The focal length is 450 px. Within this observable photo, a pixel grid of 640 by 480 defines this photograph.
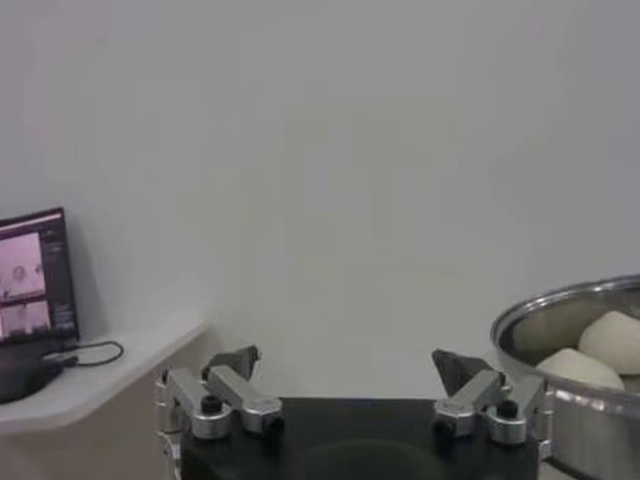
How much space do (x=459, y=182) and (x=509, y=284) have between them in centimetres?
18.1

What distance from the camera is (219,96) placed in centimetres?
80.5

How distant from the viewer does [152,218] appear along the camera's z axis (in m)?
0.856

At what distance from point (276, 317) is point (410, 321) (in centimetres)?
23.7

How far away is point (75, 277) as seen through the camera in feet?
2.982

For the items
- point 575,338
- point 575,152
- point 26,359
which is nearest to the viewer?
point 575,338

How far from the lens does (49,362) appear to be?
2.223 ft

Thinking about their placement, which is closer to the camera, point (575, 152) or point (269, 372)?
point (575, 152)

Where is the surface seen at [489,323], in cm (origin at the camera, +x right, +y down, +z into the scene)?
(27.3, 13.5, 71.6)

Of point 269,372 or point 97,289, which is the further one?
point 97,289

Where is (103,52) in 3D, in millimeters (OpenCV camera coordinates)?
(-410, -354, 855)

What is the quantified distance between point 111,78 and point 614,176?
880mm

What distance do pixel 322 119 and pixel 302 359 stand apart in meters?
0.420

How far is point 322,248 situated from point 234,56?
37.1 cm

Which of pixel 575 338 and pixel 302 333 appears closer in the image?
pixel 575 338

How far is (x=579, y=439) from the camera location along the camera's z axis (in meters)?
0.288

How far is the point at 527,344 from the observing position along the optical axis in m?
0.457

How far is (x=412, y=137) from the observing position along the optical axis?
72.5 cm

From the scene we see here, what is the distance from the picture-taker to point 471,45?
68.9cm

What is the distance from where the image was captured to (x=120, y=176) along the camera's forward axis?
866 millimetres

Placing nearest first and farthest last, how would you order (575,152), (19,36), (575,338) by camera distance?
(575,338) → (575,152) → (19,36)

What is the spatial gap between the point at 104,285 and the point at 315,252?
0.440 m

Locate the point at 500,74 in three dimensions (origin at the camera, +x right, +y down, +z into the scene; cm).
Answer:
(27.6, -25.3, 68.2)
